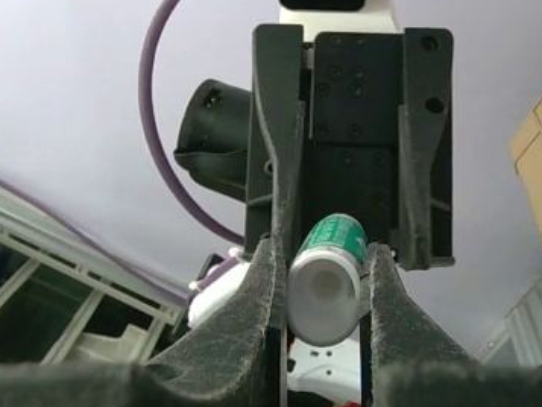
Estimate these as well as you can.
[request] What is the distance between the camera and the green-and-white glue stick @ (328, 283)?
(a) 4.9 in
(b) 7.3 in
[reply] a
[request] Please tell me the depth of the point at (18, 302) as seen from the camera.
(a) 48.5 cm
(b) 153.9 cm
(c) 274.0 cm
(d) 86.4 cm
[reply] c
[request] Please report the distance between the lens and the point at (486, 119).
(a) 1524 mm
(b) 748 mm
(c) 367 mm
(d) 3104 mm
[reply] b
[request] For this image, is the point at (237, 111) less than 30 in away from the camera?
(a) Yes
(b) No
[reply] a
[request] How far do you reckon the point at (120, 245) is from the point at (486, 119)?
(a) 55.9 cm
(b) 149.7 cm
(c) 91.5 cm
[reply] a
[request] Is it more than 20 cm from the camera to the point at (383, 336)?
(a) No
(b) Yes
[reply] a
